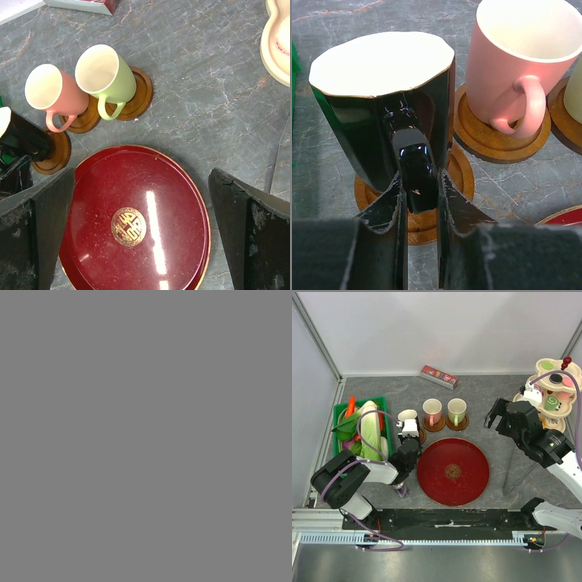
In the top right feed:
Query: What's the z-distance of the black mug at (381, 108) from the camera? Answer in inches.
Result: The black mug at (381, 108) sits about 4.5in away.
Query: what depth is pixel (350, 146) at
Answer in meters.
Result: I'd estimate 0.135m.
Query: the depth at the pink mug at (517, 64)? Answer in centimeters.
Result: The camera is 16.8cm from the pink mug at (517, 64).
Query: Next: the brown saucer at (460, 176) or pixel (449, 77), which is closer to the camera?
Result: Pixel (449, 77) is closer.
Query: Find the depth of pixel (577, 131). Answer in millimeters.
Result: Estimated at 260mm.
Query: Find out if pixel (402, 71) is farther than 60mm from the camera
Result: Yes
